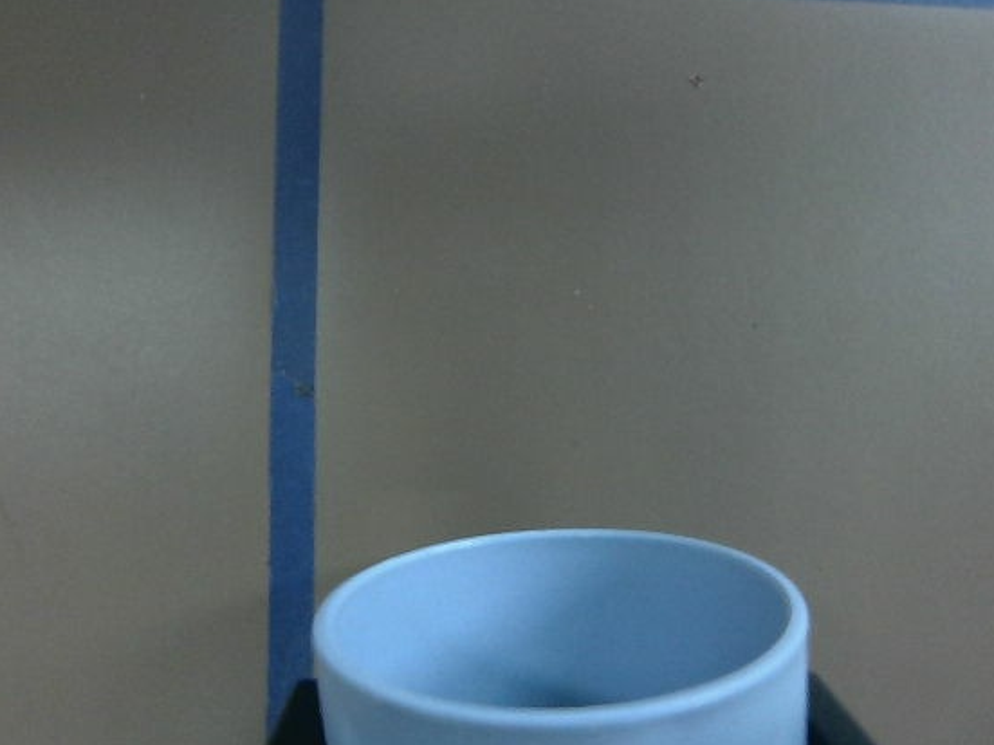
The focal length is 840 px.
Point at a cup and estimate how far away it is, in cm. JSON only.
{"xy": [533, 682], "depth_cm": 17.2}
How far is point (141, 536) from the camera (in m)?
0.18
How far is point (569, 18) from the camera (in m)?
0.19
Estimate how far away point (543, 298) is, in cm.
19.0
